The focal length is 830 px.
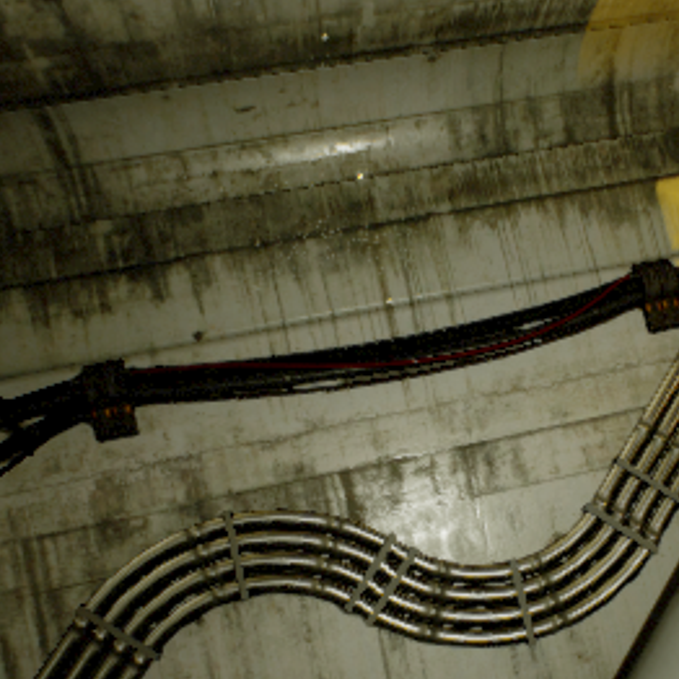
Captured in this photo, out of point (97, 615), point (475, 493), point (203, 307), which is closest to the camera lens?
point (97, 615)

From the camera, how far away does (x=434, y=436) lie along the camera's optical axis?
4397mm

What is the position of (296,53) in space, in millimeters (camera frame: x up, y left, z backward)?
(1338, 172, -4427)

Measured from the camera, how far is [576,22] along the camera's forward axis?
4561 mm

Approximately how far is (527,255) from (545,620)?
202 cm

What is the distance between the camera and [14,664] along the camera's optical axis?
4.06 m

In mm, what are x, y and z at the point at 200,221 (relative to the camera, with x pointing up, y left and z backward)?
(577, 708, -4757)

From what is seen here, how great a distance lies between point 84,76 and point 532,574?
3230 mm

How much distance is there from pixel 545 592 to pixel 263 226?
8.12ft

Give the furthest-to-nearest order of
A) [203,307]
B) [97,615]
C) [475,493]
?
[203,307]
[475,493]
[97,615]

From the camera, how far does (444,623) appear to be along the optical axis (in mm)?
4036

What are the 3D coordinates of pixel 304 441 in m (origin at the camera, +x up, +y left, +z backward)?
(-0.56, 0.17, -4.39)

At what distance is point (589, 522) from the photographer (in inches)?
164

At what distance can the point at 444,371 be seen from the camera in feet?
14.8

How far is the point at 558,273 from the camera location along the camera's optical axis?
15.3 ft

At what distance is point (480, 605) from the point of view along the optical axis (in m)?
4.07

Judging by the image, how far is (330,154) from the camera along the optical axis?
484cm

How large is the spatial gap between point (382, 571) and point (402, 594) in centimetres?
16

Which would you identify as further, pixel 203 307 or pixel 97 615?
pixel 203 307

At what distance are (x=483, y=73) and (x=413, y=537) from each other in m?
2.53

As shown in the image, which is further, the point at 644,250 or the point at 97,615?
the point at 644,250

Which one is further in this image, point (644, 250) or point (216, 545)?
point (644, 250)

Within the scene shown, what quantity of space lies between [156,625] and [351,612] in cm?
96
